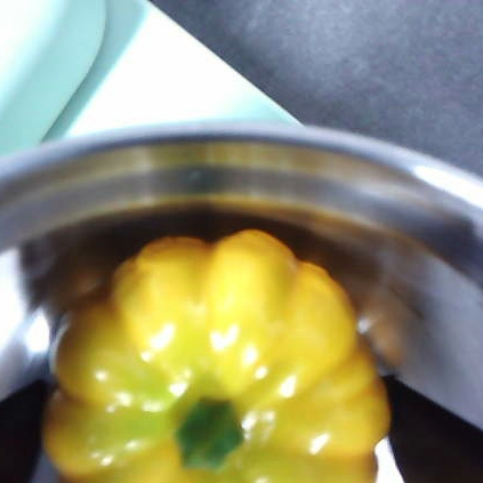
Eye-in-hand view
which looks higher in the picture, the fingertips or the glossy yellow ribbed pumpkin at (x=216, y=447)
The fingertips.
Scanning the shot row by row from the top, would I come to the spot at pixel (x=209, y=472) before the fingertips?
No.
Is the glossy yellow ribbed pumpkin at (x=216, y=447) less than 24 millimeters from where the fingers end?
No.
